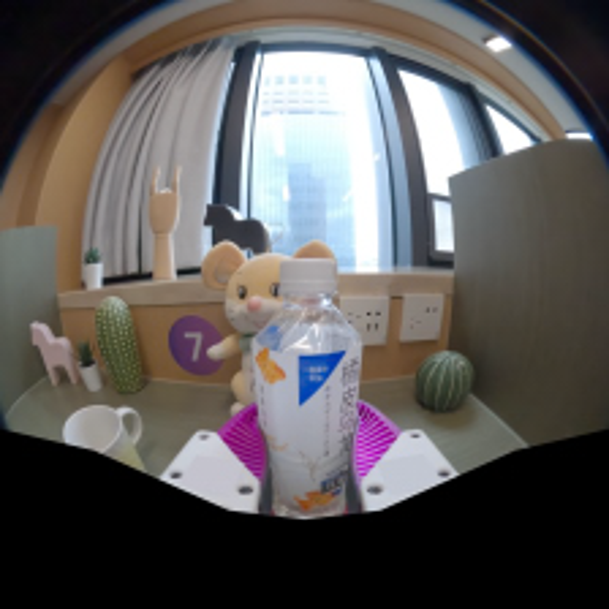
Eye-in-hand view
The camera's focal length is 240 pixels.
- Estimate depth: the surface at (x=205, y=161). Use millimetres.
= 658
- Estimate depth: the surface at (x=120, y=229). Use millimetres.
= 587
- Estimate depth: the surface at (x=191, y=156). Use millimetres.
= 634
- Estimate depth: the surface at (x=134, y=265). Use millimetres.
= 613
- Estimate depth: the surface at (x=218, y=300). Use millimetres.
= 387
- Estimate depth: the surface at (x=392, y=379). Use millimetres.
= 427
